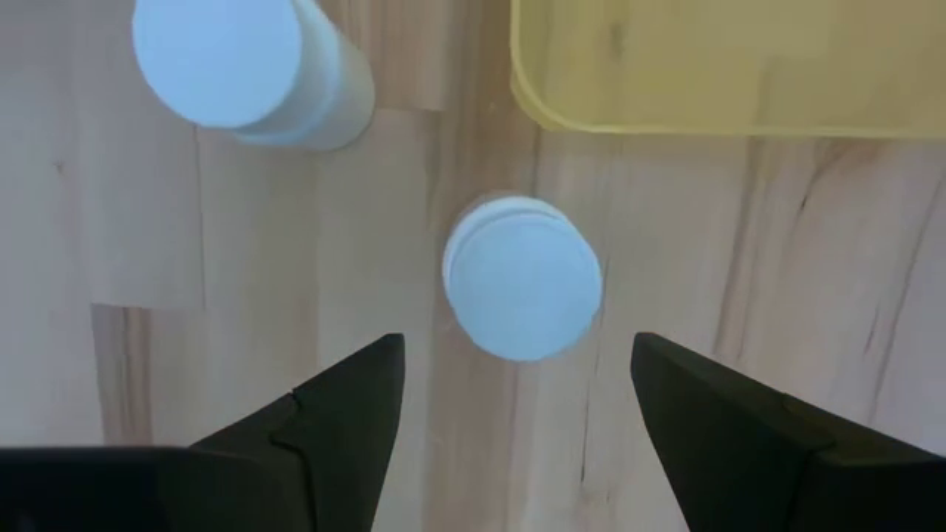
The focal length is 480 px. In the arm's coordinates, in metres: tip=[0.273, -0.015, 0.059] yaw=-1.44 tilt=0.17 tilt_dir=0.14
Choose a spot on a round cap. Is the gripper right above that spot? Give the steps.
Round cap: pixel (521, 260)
Where the gripper would land: (519, 345)
Gap right in the picture ~ 0.000 m
Gap up in the picture ~ 0.020 m
Picture right, in the arm's axes = (cos(yaw), sin(yaw)) = (cos(-1.44), sin(-1.44)) = (0.130, -0.991)
Picture up, in the arm's axes = (-sin(yaw), cos(yaw)) = (0.991, 0.130)
Move = gap right * picture right + gap up * picture up = 0.000 * (0.130, -0.991) + 0.020 * (0.991, 0.130) = (0.020, 0.003) m
Goal = tip + move = (0.273, -0.015) + (0.020, 0.003) = (0.293, -0.012) m
Length of the move = sqrt(0.020**2 + 0.003**2) = 0.02022 m
Lined up (within 0.02 m)? 0.02022 >= 0.02, so no
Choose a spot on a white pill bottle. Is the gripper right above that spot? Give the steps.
White pill bottle: pixel (252, 65)
Where the gripper would land: (519, 345)
Gap right in the picture ~ -0.058 m
Gap up in the picture ~ 0.062 m
Picture right, in the arm's axes = (cos(yaw), sin(yaw)) = (cos(-1.44), sin(-1.44)) = (0.130, -0.991)
Picture up, in the arm's axes = (-sin(yaw), cos(yaw)) = (0.991, 0.130)
Move = gap right * picture right + gap up * picture up = -0.058 * (0.130, -0.991) + 0.062 * (0.991, 0.130) = (0.054, 0.066) m
Goal = tip + move = (0.273, -0.015) + (0.054, 0.066) = (0.327, 0.051) m
Length of the move = sqrt(0.054**2 + 0.066**2) = 0.085 m
Lined up (within 0.02 m)? 0.085 >= 0.02, so no
